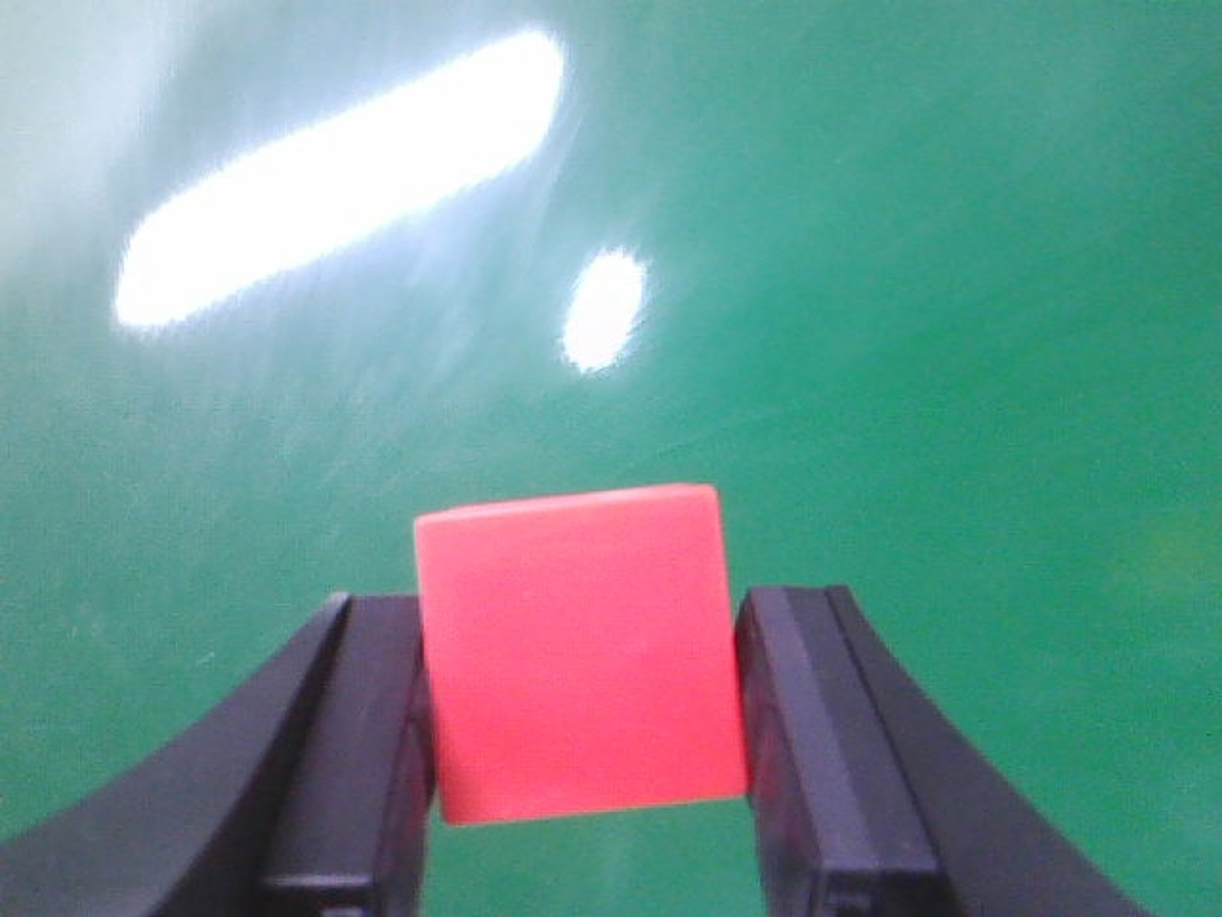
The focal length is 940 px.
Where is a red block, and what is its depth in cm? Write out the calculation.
Location: (579, 639)
Edge pixels: (562, 497), (597, 810)
Size in the image = sqrt((597 - 562)^2 + (810 - 497)^2) = 315 px
Physical size ≈ 3.5 cm
Depth = focal length * physical size / size in the image = 940 * 3.5 / 315 = 10.4 cm
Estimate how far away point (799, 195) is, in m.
0.382
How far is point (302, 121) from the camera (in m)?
0.394
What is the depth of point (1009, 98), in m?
0.394
